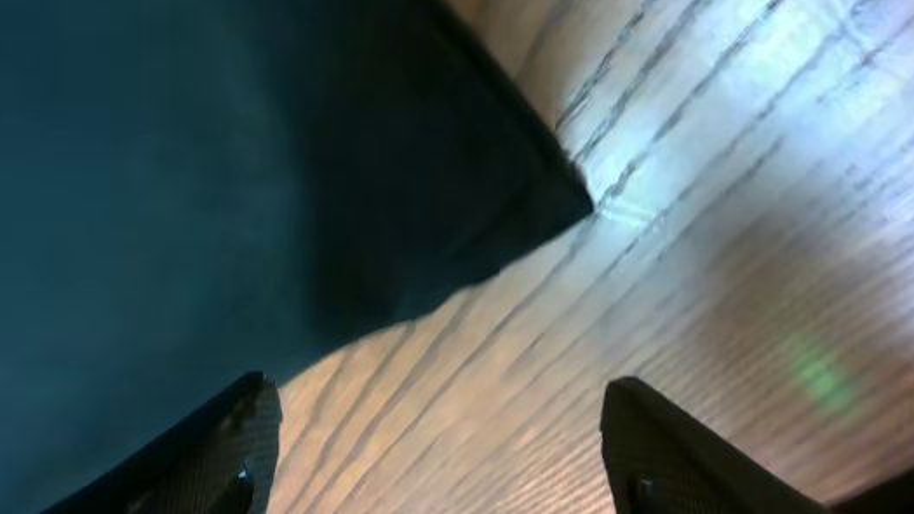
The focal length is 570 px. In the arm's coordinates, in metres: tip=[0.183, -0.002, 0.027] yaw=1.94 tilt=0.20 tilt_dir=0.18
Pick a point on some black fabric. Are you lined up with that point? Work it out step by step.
Black fabric: at (221, 155)
Spot straight below the gripper: (445, 257)
Gap right in the image ≈ -0.047 m
Gap up in the image ≈ 0.022 m
Image right, in the arm's axes = (cos(yaw), sin(yaw)) = (cos(1.94), sin(1.94)) = (-0.361, 0.933)
Image up, in the arm's axes = (-sin(yaw), cos(yaw)) = (-0.933, -0.361)
Move = gap right × image right + gap up × image up = -0.047 × (-0.361, 0.933) + 0.022 × (-0.933, -0.361) = (-0.004, -0.052) m
Target = tip + move = (0.183, -0.002) + (-0.004, -0.052) = (0.179, -0.054) m
Length of the move = √((-0.004)² + (-0.052)²) = 0.052 m
Lined up (within 0.02 m)? 0.052 ≥ 0.02, so no
